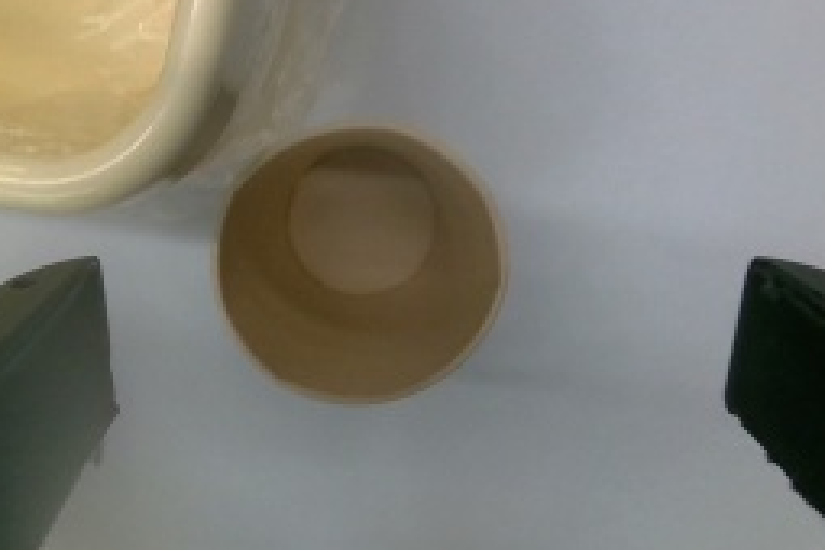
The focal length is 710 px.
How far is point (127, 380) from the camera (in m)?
0.264
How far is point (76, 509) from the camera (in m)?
0.273
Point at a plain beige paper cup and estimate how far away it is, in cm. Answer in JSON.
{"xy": [363, 263], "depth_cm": 25.2}
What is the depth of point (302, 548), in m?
0.275
